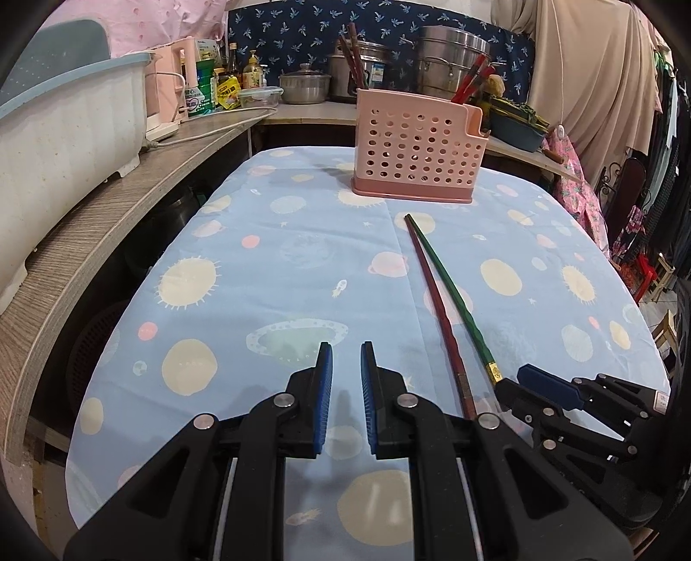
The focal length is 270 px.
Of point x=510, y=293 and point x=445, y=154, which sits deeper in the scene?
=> point x=445, y=154
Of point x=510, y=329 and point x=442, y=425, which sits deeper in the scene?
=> point x=510, y=329
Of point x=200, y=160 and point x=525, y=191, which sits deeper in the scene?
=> point x=525, y=191
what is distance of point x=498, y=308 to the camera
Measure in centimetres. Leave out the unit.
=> 22.0
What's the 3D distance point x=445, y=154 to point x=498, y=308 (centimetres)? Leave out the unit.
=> 21.7
